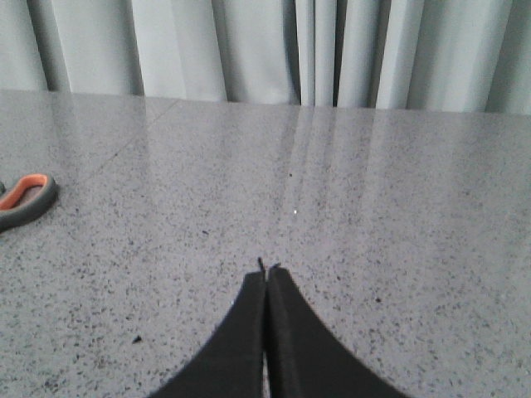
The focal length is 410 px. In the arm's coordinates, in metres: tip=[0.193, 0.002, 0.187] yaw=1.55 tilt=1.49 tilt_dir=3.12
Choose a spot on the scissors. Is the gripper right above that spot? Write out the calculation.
Scissors: at (19, 211)
Where the gripper would land: below the picture
Error right in the picture ≈ -0.178 m
Error up in the picture ≈ 0.170 m
Picture right, in the arm's axes = (cos(yaw), sin(yaw)) = (cos(1.55), sin(1.55)) = (0.021, 1.000)
Picture up, in the arm's axes = (-sin(yaw), cos(yaw)) = (-1.000, 0.021)
Move = error right × picture right + error up × picture up = -0.178 × (0.021, 1.000) + 0.170 × (-1.000, 0.021) = (-0.174, -0.174) m
Target = tip + move = (0.193, 0.002) + (-0.174, -0.174) = (0.019, -0.172) m
Length of the move = √((-0.174)² + (-0.174)²) = 0.246 m
Lined up (within 0.02 m)? 0.246 ≥ 0.02, so no
